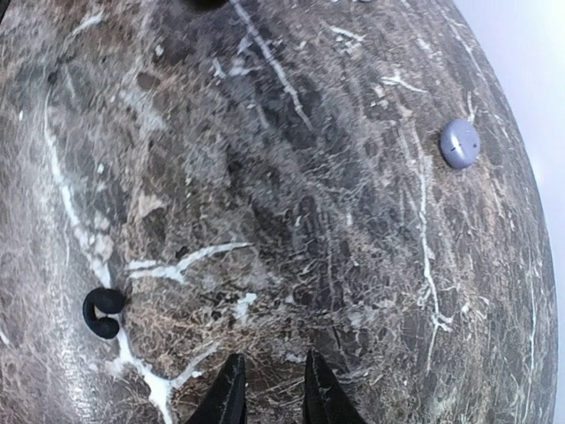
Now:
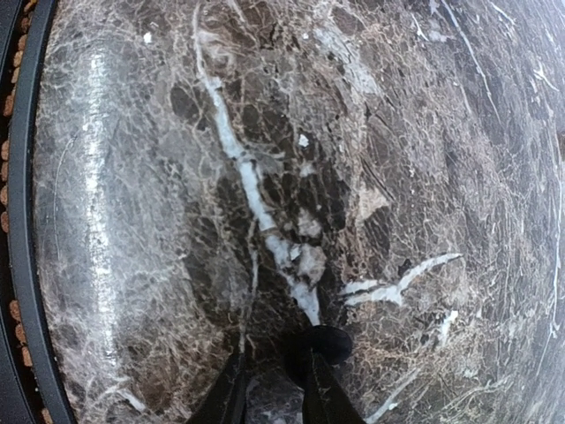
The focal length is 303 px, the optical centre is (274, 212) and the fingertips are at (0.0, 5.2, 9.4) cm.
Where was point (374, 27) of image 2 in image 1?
[171, 79]
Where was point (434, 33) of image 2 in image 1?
[236, 69]
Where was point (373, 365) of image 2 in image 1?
[163, 330]
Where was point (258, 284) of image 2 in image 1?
[69, 259]
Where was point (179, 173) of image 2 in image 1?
[29, 194]
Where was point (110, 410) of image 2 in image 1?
out of view
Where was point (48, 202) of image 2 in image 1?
out of view
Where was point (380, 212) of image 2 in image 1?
[156, 211]
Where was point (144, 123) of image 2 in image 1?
[15, 167]
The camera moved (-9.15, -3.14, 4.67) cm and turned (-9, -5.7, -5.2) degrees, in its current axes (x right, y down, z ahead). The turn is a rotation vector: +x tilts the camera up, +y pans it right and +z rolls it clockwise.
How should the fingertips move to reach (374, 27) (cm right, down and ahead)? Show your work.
In image 1: (171, 79)
Lens distortion: too large to triangulate
Estimated depth ≈ 12.4 cm
Right of the camera ≈ 4.9 cm
Down from the camera ≈ -9.1 cm
From the fingertips = (right, down, depth) - fingertips = (4.9, -9.1, 12.4) - (0.0, 5.2, 9.4) = (4.9, -14.3, 3.0) cm
Between the fingers? no
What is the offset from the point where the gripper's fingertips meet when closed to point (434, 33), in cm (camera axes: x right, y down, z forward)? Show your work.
In image 1: (236, 69)
Lens distortion: too large to triangulate
Estimated depth ≈ 13.8 cm
Right of the camera ≈ 9.4 cm
Down from the camera ≈ -10.5 cm
From the fingertips = (right, down, depth) - fingertips = (9.4, -10.5, 13.8) - (0.0, 5.2, 9.4) = (9.4, -15.7, 4.4) cm
Between the fingers? no
